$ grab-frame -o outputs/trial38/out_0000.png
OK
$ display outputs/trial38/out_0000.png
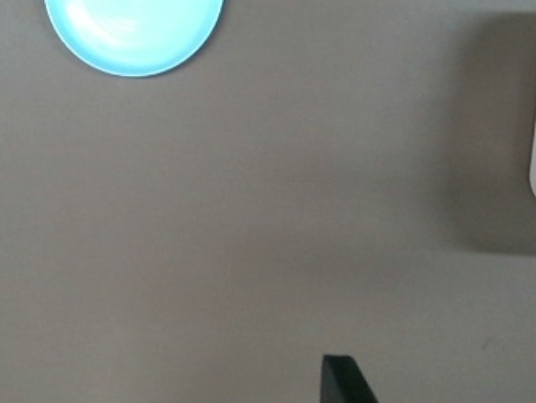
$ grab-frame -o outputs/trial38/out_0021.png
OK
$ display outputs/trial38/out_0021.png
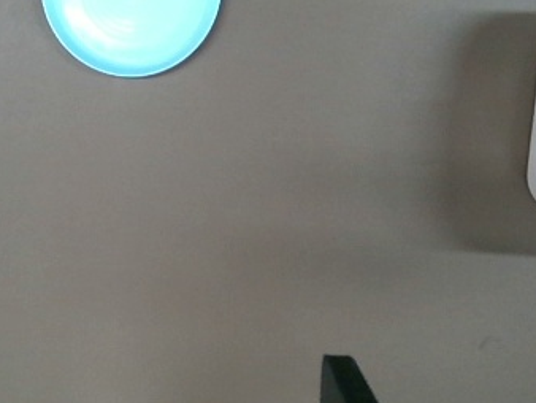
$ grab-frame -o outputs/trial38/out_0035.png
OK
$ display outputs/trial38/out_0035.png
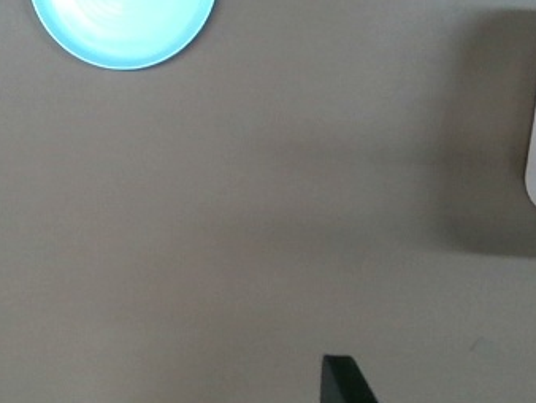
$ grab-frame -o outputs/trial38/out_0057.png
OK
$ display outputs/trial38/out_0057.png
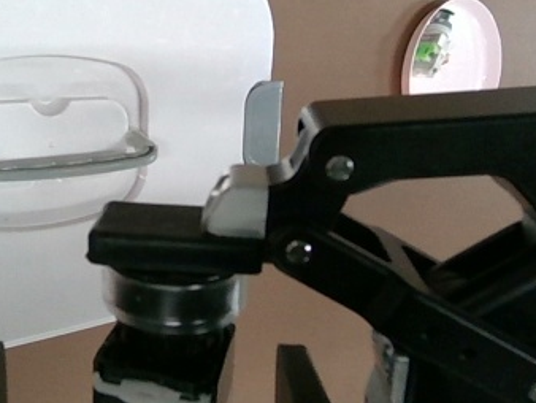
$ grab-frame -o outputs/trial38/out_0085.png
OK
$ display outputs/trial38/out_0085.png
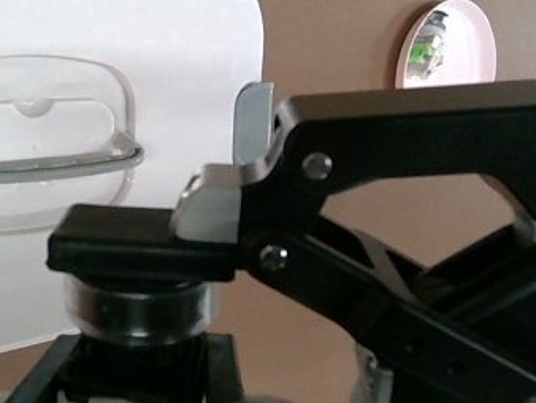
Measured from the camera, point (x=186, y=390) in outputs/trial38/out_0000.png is 70.8 centimetres away.
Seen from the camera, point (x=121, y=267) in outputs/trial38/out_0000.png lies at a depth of 67.1 centimetres.
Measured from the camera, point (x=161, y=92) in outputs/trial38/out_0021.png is 63.9 centimetres away.
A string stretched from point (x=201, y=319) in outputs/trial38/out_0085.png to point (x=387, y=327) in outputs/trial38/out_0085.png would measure 3.5 centimetres.
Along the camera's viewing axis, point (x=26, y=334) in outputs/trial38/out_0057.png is 34.8 centimetres out.
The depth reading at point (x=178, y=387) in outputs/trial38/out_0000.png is 70.6 centimetres.
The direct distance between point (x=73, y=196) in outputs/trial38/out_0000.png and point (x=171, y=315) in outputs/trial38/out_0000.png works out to 17.2 centimetres.
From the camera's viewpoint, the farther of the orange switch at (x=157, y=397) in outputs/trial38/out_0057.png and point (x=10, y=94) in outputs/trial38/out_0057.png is point (x=10, y=94) in outputs/trial38/out_0057.png.
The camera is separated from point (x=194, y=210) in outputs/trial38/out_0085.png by 10.9 centimetres.
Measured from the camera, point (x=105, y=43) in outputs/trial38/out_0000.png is 61.5 centimetres away.
